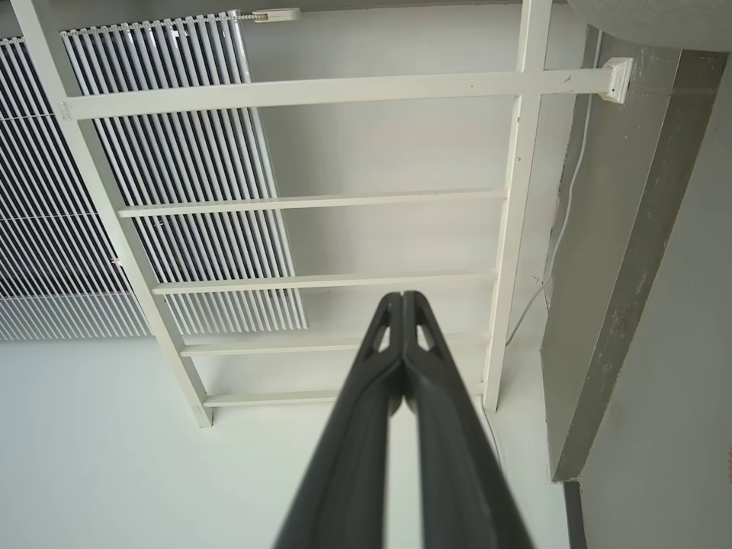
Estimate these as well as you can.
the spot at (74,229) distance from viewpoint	108.9cm
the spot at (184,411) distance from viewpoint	118.2cm
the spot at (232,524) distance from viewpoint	106.4cm
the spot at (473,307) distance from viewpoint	114.5cm
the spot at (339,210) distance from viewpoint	103.5cm
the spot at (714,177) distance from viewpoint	50.9cm
